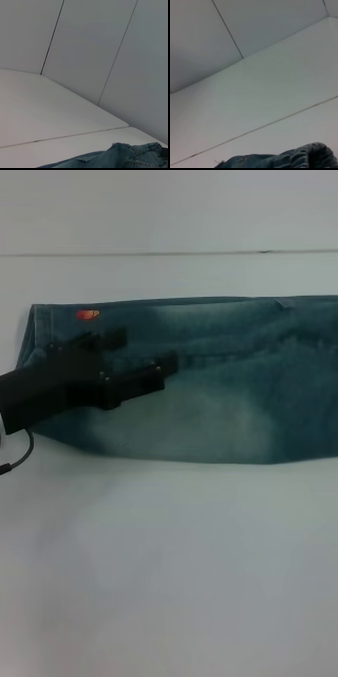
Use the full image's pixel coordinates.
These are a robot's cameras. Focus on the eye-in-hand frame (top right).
what depth is the point at (305, 39) at
Answer in mm.
Answer: 787 millimeters
in the picture how much farther away the point at (193, 101) is than the point at (205, 131)
Answer in mm.
Answer: 279 millimeters
Where along the depth axis is the pale white table near (285, 101), counting from the camera? Answer in mm.
Answer: 441 millimeters
Determine whether the point at (181, 126) or the point at (218, 82) is closer to the camera.
Answer: the point at (181, 126)
camera to the point at (209, 64) longer than camera to the point at (173, 154)? Write 1 for yes and 0 for no.
Answer: 1
From this vantage point, how far off is the white panelled wall near (191, 42)? Answer in mm.
Answer: 868 millimeters
What's the spatial distance between the pale white table near (285, 101) and the white panelled wall near (191, 42)? Answer in mm.
Answer: 573 millimeters
